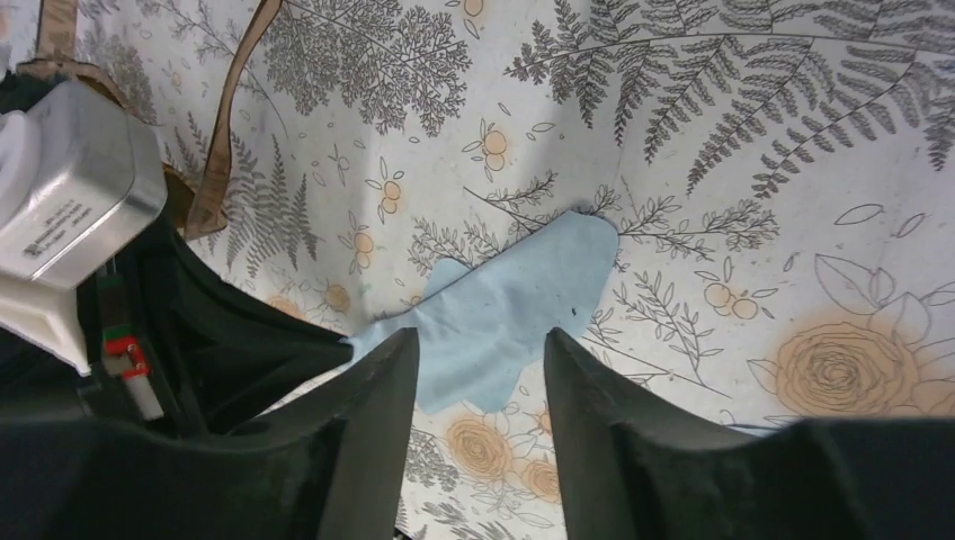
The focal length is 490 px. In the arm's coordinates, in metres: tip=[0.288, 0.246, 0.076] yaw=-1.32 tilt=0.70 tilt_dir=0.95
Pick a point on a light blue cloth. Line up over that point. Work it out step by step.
Light blue cloth: at (485, 315)
Going straight down, the gripper lands at: (560, 267)
Gap right in the image ≈ -0.037 m
Gap up in the image ≈ -0.031 m
Image right, in the arm's axes = (cos(yaw), sin(yaw)) = (cos(-1.32), sin(-1.32)) = (0.248, -0.969)
Image up, in the arm's axes = (-sin(yaw), cos(yaw)) = (0.969, 0.248)
Move = gap right * image right + gap up * image up = -0.037 * (0.248, -0.969) + (-0.031) * (0.969, 0.248) = (-0.039, 0.028) m
New position = tip + move = (0.288, 0.246) + (-0.039, 0.028) = (0.249, 0.274) m
Distance to move = sqrt((-0.039)^2 + 0.028^2) = 0.048 m
Lined up before moving (within 0.02 m)? 0.048 >= 0.02, so no
